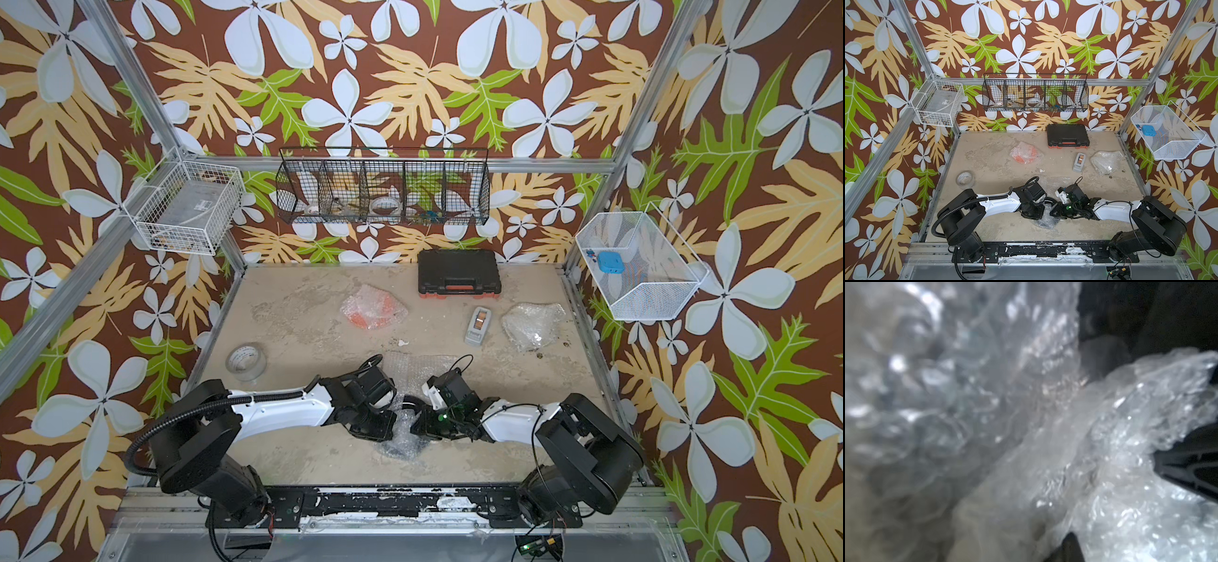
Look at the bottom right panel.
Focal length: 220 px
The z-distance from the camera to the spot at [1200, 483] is 3.2 in.
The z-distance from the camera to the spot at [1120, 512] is 3.7 in.
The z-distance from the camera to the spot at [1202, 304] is 3.4 in.
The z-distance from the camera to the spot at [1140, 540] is 4.0 in.
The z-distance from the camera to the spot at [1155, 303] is 3.2 in.
